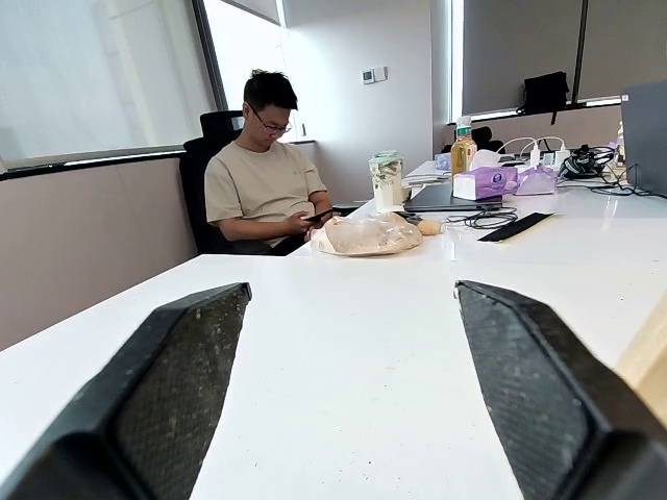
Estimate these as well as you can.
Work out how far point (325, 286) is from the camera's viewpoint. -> 44.7 cm
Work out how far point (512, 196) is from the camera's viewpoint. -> 82.7 cm
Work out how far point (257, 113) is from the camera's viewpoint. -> 106.6 cm
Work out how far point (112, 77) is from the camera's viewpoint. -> 121.6 cm
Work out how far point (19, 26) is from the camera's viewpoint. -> 94.0 cm
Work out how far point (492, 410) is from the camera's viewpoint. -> 7.8 cm
